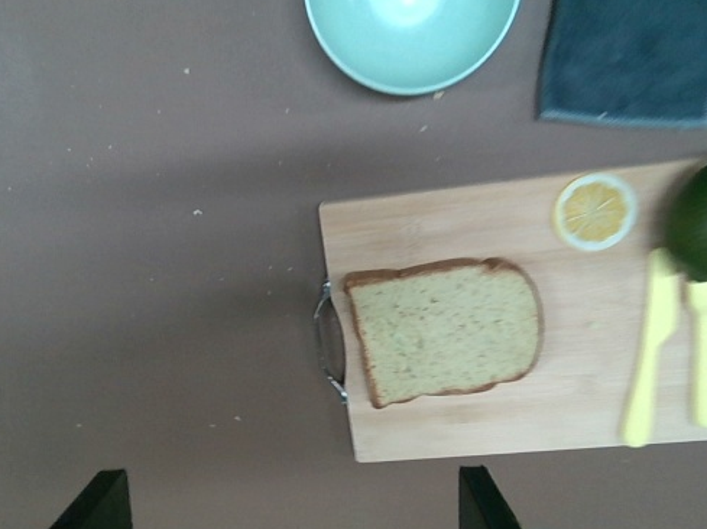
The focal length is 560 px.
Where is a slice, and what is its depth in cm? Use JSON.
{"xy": [447, 327], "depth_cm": 43.8}
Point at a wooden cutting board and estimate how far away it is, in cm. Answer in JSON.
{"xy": [566, 406], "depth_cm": 46.8}
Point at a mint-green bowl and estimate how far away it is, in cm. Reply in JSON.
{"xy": [411, 3], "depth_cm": 38.2}
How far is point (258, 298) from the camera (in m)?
0.470
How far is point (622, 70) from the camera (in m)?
0.387
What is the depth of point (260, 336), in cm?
48.1
